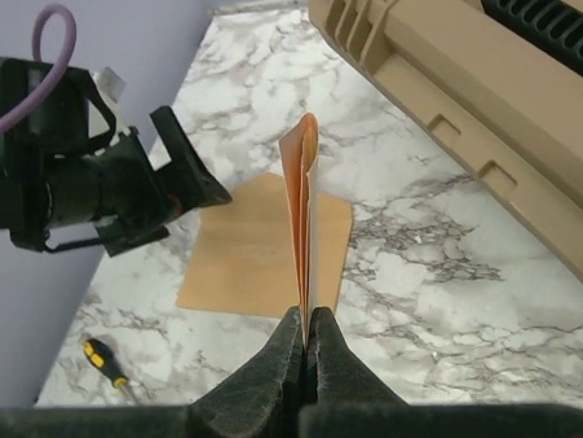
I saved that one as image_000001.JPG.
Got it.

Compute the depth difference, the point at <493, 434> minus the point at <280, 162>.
-60.5 cm
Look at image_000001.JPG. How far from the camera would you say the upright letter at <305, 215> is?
14.2 cm
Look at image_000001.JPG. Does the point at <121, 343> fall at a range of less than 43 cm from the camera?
no
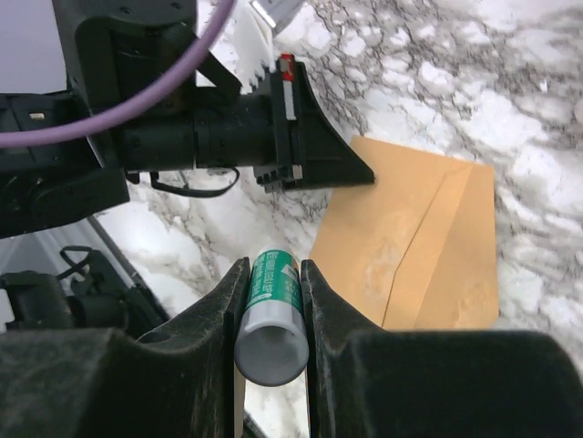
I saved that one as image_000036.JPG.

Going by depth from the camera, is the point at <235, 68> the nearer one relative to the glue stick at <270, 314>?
no
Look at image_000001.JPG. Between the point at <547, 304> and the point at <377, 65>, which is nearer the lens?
the point at <377, 65>
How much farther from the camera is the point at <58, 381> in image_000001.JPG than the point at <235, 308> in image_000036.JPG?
59.6 cm
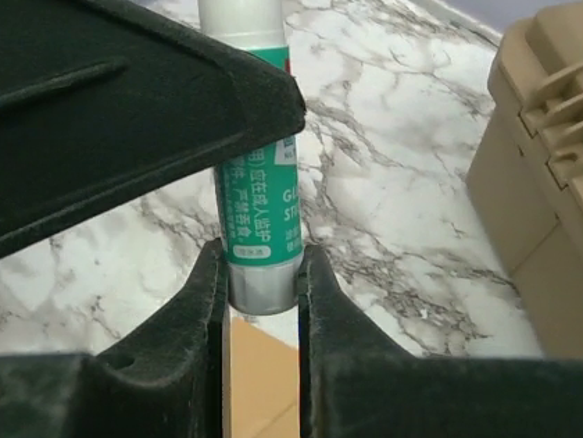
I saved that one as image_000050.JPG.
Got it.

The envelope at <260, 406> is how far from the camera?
43.1 cm
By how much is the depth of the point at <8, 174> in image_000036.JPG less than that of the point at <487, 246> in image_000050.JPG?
31.4 cm
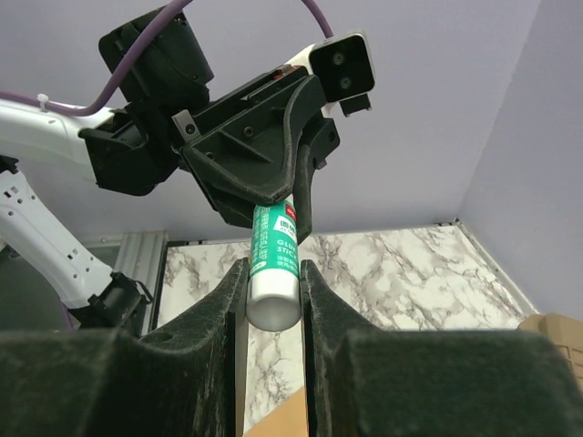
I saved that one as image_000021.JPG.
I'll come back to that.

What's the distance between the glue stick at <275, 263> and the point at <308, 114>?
13.3 cm
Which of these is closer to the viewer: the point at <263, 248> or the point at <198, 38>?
the point at <263, 248>
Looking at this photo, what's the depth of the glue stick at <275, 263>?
12.7 cm
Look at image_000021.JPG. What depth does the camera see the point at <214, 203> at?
22.7 cm
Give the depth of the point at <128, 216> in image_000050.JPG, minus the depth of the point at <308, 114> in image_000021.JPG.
27.9 cm
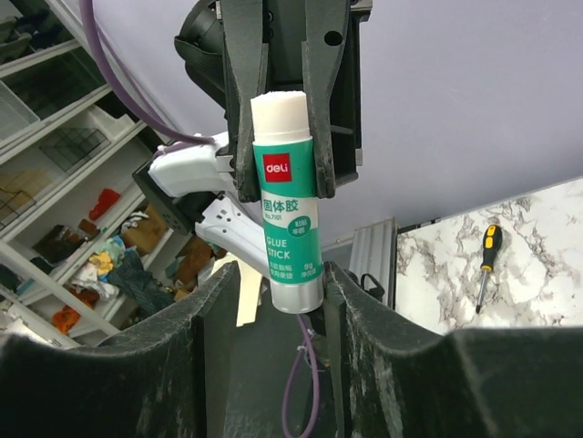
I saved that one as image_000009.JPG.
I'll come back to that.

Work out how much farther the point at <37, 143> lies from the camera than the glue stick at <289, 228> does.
190.2 cm
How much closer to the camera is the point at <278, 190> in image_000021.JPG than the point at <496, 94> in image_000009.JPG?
40.5 cm
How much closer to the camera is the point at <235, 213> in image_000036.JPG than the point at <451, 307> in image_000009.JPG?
13.7 cm
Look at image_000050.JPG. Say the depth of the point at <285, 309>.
12.6 cm
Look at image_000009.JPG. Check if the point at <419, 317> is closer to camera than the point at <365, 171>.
yes
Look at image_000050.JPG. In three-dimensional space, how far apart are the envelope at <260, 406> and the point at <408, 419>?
42.2 cm
